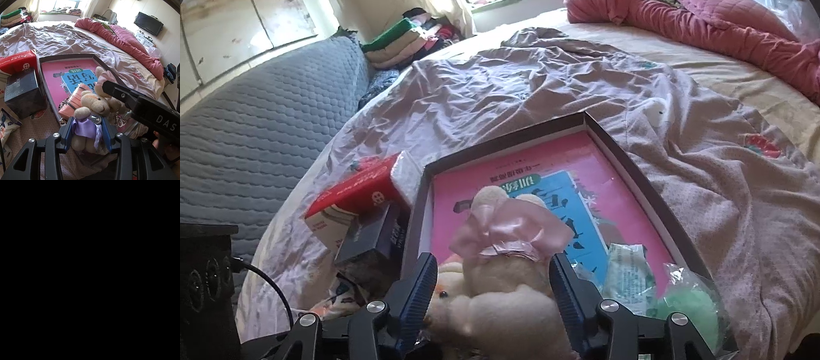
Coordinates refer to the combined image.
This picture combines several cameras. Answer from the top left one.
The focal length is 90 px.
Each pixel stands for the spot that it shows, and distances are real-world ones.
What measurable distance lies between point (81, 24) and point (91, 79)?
1.042 m

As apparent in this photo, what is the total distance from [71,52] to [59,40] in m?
0.187

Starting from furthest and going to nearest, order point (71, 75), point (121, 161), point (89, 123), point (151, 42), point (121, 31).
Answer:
1. point (151, 42)
2. point (121, 31)
3. point (71, 75)
4. point (89, 123)
5. point (121, 161)

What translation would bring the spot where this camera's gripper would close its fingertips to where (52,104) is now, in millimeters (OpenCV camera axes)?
(-68, -19, 19)

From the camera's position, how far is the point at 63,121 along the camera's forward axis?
0.124 metres

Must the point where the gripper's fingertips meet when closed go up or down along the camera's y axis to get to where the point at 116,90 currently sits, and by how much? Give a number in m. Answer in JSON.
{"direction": "up", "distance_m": 0.045}

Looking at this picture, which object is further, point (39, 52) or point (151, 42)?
point (151, 42)

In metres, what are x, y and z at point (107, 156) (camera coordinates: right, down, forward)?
(0.031, 0.112, 0.109)

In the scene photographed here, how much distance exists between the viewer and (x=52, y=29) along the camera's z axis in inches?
22.05

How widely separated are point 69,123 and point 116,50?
0.683 metres

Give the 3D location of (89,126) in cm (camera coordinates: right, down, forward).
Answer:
(0.0, 4.5, 10.0)

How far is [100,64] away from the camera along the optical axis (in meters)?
0.329

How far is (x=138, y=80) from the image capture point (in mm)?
366

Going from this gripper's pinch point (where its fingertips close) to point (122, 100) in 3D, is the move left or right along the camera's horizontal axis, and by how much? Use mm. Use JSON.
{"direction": "right", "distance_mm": 41}

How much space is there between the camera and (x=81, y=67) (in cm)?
29.2

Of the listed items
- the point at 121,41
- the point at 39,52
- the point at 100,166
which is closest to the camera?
the point at 100,166

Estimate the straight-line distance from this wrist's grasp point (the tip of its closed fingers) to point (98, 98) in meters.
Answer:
0.035

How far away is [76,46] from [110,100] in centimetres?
34.5

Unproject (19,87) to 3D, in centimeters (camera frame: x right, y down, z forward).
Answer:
(-12.5, -0.7, 11.4)

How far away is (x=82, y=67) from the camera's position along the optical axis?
295 millimetres

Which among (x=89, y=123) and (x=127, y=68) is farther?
(x=127, y=68)

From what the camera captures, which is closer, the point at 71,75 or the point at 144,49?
the point at 71,75

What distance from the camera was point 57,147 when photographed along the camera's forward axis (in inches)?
2.21

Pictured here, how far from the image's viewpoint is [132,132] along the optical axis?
0.159 meters

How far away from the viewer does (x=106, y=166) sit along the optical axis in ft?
0.434

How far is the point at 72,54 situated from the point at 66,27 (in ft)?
1.842

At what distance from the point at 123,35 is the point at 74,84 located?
0.929 m
